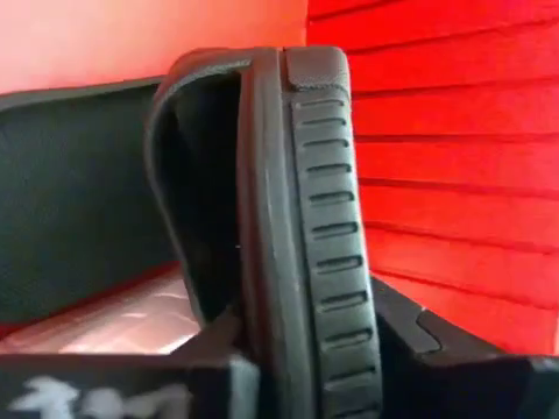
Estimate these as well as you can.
> the depth at the black slide located at (301,210)? I need it in centimeters. Format: JSON
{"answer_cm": 6.5}
> quick q: the spot at (284,61) under 3.2 cm from the cam? Format: JSON
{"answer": false}
> How far apart are the black slide located at (301,210) and the spot at (114,148) in real space, point to point? I need it in centimeters. Format: JSON
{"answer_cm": 12.6}
> Estimate the distance between the camera and the spot at (256,274). I need it in centimeters. Format: JSON
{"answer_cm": 6.2}
> Find the distance between the spot at (302,75) and the camera. I need it in centimeters. Format: JSON
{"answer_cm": 7.3}
> Am I right that the spot at (322,277) is closer to the camera than the spot at (12,55), or not? Format: JSON
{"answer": true}
> Depth estimate for the spot at (114,148), please. I need it in centimeters. Format: JSON
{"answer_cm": 16.2}
